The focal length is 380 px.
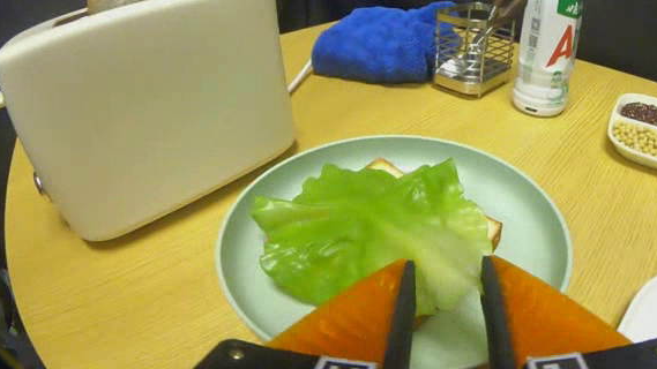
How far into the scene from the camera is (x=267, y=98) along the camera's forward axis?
0.964 feet

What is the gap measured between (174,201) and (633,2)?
0.65 meters

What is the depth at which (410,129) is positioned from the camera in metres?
0.37

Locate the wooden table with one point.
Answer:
(128, 315)

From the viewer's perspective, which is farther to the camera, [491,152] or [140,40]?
[491,152]

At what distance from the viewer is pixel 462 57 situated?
398mm

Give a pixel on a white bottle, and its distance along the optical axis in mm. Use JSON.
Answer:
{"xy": [547, 32], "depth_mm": 288}

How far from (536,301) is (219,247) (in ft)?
0.55

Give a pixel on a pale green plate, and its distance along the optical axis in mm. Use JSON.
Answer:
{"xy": [527, 211], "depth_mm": 224}

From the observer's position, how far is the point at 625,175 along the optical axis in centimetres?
25.3

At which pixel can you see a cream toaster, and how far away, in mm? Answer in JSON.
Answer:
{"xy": [146, 107], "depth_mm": 232}

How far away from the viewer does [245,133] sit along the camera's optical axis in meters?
0.30

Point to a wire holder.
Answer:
(472, 52)

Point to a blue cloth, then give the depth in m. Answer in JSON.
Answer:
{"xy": [379, 44], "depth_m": 0.446}

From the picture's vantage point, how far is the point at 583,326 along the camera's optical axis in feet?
0.27

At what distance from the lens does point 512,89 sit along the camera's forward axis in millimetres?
408

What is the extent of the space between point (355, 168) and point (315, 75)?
272 millimetres

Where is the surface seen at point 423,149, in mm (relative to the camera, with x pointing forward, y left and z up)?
(290, -74, 32)

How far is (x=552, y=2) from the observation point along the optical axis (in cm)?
26.5

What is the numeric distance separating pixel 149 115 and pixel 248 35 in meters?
0.10

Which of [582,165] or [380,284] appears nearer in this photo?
[380,284]

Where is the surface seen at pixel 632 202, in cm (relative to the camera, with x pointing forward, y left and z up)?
(22.8, -23.2, -2.8)

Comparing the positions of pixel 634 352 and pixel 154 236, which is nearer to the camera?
pixel 634 352
